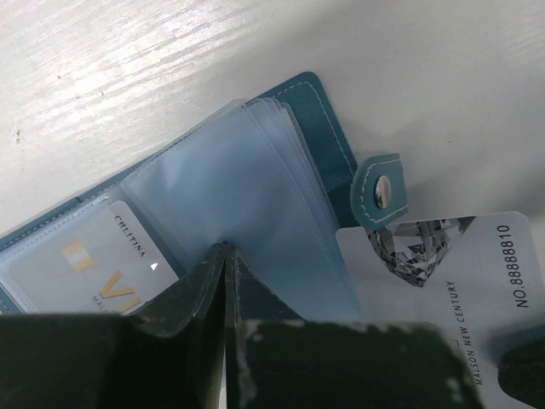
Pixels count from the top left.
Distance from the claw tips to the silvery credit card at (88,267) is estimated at 5.4 cm.
